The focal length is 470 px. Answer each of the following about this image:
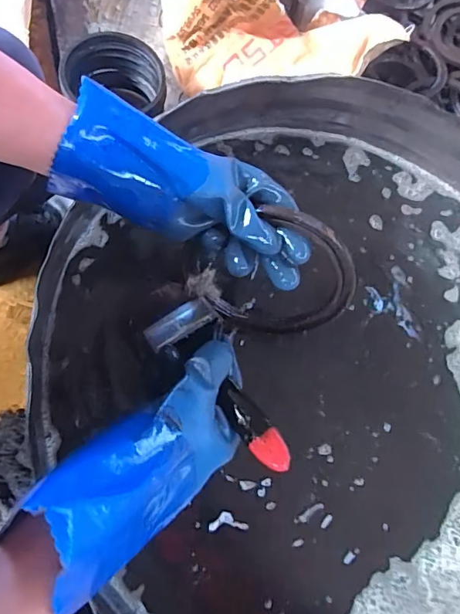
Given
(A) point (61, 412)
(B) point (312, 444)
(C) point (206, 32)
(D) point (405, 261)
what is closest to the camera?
(A) point (61, 412)

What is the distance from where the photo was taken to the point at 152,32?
829 millimetres

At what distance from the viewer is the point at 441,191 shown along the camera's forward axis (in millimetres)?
564

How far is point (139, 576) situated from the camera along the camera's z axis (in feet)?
1.488

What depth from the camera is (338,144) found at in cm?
55.1

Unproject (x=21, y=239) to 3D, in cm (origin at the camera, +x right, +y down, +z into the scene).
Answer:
(-32.1, -10.6, 68.7)

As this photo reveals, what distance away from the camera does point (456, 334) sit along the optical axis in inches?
21.68

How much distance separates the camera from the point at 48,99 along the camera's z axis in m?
0.314

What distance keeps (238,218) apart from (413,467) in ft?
1.052

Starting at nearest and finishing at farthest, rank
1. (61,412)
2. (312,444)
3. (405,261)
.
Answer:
(61,412), (312,444), (405,261)

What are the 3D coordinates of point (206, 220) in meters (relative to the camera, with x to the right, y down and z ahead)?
(-0.021, -0.072, 0.376)

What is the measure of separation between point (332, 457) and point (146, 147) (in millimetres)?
347

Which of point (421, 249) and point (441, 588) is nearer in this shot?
point (441, 588)

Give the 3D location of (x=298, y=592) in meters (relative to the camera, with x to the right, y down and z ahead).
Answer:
(0.056, 0.250, 0.479)

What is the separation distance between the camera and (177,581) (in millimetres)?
461

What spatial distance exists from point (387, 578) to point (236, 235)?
1.167 feet

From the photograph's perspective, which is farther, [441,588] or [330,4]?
[330,4]

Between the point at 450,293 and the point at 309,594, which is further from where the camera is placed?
the point at 450,293

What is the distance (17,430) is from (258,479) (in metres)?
0.403

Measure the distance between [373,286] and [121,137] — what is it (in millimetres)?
326

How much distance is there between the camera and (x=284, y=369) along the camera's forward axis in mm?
507

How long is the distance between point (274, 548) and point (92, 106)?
418 mm

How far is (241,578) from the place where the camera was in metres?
0.471
